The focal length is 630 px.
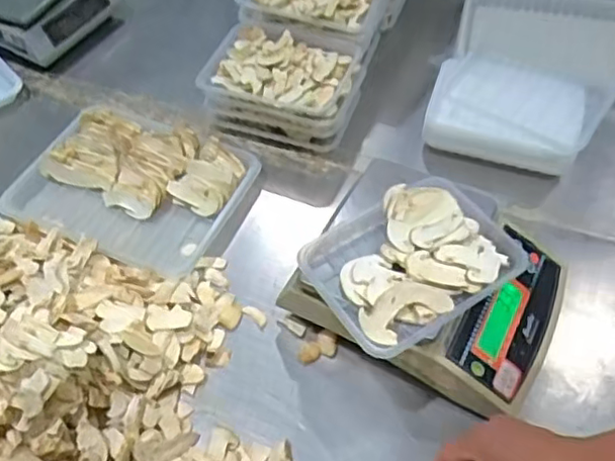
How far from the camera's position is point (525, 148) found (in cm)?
76.1

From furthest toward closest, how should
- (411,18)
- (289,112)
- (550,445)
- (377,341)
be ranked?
(411,18) > (289,112) > (377,341) > (550,445)

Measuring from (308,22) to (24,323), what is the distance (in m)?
0.490

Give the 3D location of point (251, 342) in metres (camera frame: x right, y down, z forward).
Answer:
(-0.059, 0.116, 0.660)

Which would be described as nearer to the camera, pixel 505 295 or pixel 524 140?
pixel 505 295

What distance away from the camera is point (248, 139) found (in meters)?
0.827

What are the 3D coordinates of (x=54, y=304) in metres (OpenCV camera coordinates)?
(-0.231, 0.068, 0.570)

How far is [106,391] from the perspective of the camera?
58.6cm

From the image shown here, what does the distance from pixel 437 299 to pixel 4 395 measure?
1.211 ft

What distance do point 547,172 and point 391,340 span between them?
13.98 inches

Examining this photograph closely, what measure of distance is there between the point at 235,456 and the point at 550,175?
0.495 metres

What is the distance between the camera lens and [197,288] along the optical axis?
27.08 inches

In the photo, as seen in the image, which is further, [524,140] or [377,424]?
[524,140]

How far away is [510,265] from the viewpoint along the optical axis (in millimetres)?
594

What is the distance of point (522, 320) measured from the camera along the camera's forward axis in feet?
2.052

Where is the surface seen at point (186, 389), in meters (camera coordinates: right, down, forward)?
(-0.120, 0.158, 0.624)

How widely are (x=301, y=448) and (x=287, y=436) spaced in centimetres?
1.7

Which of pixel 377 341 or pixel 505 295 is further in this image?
pixel 505 295

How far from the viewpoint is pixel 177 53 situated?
0.968 meters

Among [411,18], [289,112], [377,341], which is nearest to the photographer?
[377,341]

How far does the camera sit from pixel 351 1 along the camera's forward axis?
800mm

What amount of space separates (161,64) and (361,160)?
36.7cm

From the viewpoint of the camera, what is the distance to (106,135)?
0.785 meters
